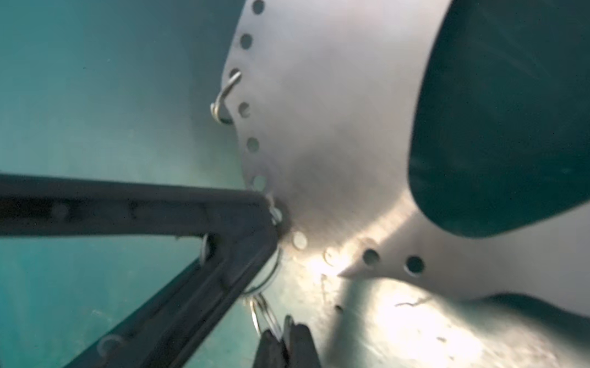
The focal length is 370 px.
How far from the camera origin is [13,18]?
19.6 cm

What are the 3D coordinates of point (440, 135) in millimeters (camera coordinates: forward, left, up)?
(106, -41, 13)

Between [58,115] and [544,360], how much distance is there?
224 millimetres

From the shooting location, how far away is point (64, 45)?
0.586 ft

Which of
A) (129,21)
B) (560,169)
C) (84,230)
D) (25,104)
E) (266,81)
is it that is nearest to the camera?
(84,230)

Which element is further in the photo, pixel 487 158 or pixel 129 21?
pixel 129 21

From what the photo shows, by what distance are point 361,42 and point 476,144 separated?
0.134 feet

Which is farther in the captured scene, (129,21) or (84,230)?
(129,21)

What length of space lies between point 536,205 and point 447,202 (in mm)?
21

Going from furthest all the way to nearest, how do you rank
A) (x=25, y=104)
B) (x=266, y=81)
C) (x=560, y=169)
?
(x=25, y=104) > (x=266, y=81) > (x=560, y=169)

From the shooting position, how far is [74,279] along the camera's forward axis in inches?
8.36

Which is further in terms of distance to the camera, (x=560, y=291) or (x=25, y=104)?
(x=25, y=104)

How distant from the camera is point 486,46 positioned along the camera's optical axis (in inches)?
3.74

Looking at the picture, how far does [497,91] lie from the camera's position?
0.097 m

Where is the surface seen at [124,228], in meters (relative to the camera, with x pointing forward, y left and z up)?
(0.071, 0.033, -0.007)

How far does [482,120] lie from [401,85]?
0.075ft

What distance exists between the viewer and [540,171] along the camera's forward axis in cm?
9.7

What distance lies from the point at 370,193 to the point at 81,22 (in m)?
0.158

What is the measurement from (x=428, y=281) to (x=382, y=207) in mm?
23

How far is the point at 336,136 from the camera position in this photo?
0.374ft

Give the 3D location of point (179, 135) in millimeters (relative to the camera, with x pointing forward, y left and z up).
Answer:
(153, 49, 20)

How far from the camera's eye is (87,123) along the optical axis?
181 mm

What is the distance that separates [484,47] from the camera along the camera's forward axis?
0.095 meters
